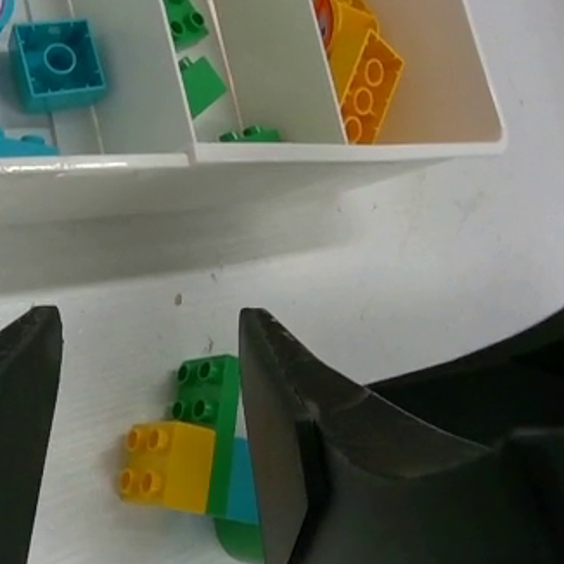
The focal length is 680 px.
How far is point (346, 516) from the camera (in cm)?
6.4
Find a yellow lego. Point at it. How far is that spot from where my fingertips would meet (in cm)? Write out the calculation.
Where the fingertips would meet: at (158, 322), depth ≈ 14.9 cm
Yellow lego: at (168, 473), depth ≈ 24.9 cm
Forward = object depth - fingertip depth = 24.9 - 14.9 = 10.0 cm
Right of the fingertips ≈ 0.0 cm
Down from the fingertips ≈ 6.7 cm
Total distance = √(forward² + right² + down²) = √(10.0² + 0.0² + 6.7²) = 12.0 cm
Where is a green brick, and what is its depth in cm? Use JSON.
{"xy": [206, 402], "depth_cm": 27.1}
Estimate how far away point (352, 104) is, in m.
0.330
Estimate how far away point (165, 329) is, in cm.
30.1
